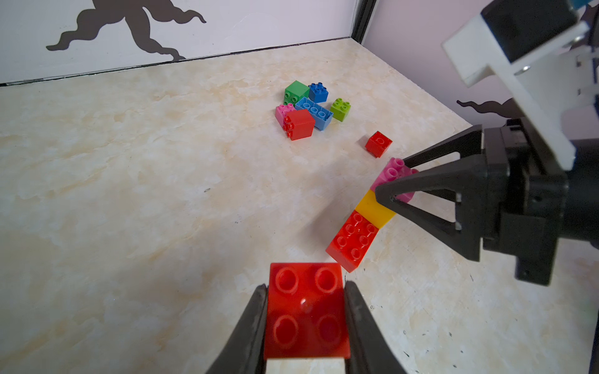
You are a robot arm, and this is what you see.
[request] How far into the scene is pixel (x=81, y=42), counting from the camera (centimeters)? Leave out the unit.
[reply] 35.1
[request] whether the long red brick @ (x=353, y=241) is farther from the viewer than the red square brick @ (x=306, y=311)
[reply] yes
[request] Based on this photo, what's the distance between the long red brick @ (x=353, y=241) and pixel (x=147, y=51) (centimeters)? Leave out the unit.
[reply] 50.2
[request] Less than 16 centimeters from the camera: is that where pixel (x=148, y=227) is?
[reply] no
